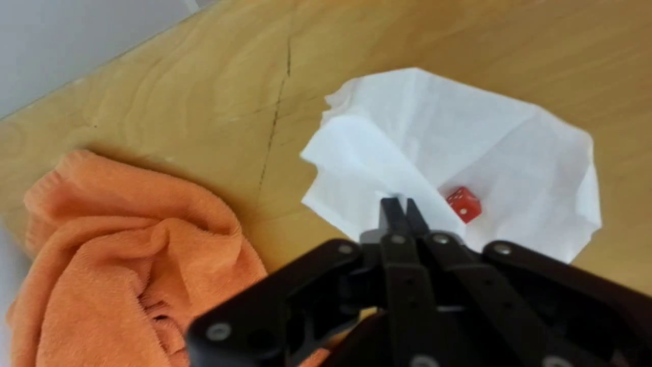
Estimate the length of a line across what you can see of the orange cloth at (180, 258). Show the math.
True span ≈ 16.3 cm
Opposite edges: (35, 258), (259, 258)
Span in the image = 259 − 35 = 224 px
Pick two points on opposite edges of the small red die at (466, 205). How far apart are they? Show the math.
True span ≈ 1.9 cm
Opposite edges: (455, 191), (476, 216)
Span in the image = √((476 − 455)² + (216 − 191)²) = 33 px
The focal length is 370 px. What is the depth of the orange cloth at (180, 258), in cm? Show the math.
Distance = focal length × true span ÷ span in the image = 370 × 16.3 ÷ 224 = 26.9 cm
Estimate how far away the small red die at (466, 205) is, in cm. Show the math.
Distance = focal length × true span ÷ span in the image = 370 × 1.9 ÷ 33 = 21.3 cm
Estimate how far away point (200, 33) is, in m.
0.23
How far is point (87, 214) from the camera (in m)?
0.31
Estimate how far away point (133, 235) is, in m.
0.28
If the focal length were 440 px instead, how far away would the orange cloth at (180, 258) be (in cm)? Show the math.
Distance = focal length × true span ÷ span in the image = 440 × 16.3 ÷ 224 = 32.0 cm
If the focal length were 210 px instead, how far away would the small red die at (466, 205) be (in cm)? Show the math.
Distance = focal length × true span ÷ span in the image = 210 × 1.9 ÷ 33 = 12.1 cm
